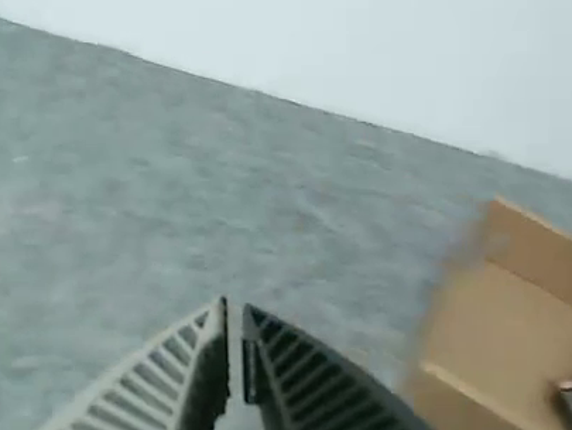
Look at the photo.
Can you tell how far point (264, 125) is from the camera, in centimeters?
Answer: 42 cm
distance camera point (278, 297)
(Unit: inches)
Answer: 13 in
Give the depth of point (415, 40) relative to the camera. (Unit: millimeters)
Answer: 484 mm
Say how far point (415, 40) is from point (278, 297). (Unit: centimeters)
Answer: 26 cm
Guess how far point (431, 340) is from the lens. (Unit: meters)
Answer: 0.32 m
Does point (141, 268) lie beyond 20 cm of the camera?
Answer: Yes
